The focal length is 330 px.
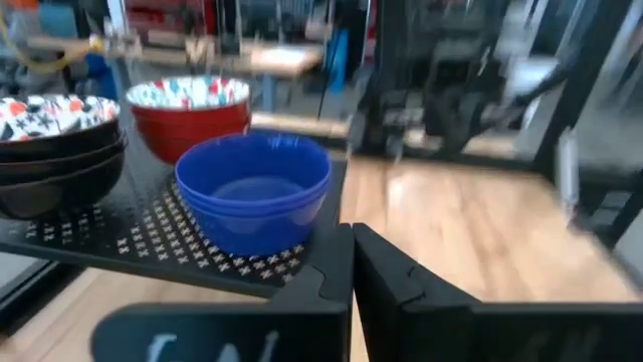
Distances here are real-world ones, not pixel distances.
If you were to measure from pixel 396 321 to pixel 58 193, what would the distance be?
27.7 cm

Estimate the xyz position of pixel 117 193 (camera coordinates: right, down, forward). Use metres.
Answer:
(-0.207, 0.009, 0.322)

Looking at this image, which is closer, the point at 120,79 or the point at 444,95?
the point at 444,95

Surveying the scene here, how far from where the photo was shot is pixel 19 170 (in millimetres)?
218

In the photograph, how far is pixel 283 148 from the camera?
0.315 metres

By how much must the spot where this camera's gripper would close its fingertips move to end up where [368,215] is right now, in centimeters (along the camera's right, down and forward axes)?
(6.4, 3.3, 44.2)

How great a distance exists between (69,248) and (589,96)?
0.843m

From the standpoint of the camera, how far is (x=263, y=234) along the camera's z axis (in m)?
0.234

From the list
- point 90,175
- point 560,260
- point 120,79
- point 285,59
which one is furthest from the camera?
point 120,79

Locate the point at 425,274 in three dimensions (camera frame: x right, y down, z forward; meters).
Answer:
(0.022, 0.019, 0.069)

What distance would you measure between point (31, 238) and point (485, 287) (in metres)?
0.486

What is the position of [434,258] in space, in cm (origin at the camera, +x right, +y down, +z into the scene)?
(15.9, 10.7, 46.8)

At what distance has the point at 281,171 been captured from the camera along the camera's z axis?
32.1cm

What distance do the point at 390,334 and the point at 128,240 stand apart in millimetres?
264

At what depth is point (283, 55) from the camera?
239.0 cm

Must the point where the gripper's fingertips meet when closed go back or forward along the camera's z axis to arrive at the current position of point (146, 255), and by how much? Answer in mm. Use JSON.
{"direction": "forward", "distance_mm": 141}

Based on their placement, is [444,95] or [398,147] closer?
[444,95]

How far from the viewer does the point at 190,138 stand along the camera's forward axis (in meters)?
0.303

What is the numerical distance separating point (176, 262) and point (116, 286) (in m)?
0.217

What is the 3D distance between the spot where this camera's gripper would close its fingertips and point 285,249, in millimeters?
160

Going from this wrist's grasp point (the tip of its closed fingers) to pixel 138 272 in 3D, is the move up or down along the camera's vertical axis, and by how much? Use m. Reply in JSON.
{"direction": "down", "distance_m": 0.047}

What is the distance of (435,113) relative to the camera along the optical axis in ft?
1.361

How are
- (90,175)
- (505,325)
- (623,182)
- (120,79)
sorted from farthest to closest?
1. (120,79)
2. (623,182)
3. (90,175)
4. (505,325)

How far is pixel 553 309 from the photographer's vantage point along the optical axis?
3.5cm

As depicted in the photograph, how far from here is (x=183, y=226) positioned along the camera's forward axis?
0.283m

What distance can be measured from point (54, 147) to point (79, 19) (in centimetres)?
296.3

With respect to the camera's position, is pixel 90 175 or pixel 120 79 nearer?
pixel 90 175
